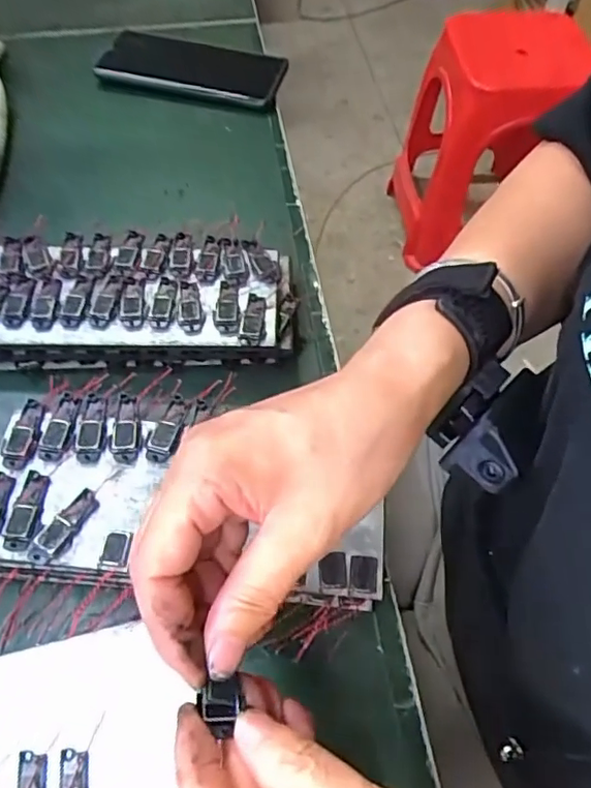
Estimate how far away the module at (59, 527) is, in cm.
28.9
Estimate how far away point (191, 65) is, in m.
0.533
